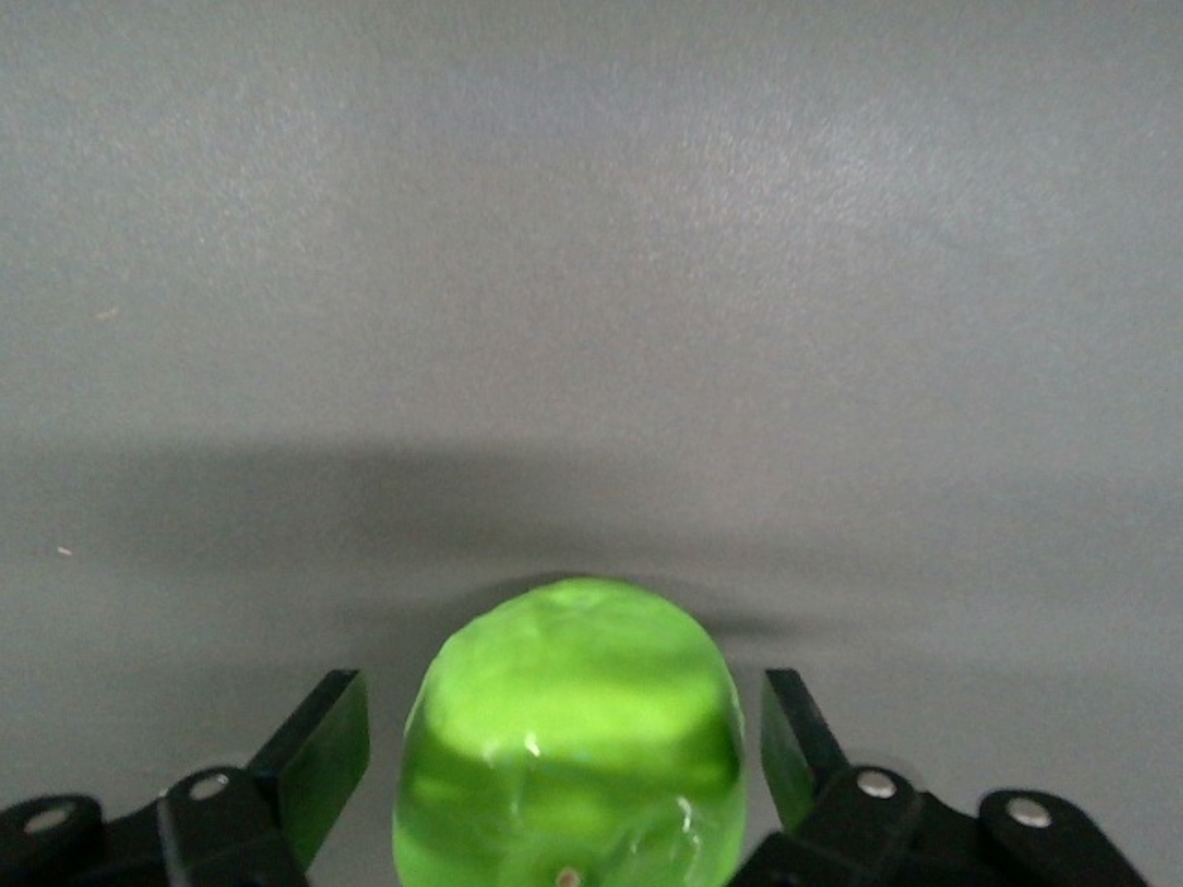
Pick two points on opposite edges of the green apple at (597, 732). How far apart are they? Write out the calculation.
True span ≈ 6.8 cm
Opposite edges: (407, 732), (742, 732)
Apparent span = 742 - 407 = 335 px
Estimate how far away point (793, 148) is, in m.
0.169
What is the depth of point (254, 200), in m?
0.169
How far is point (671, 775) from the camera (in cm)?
13.2
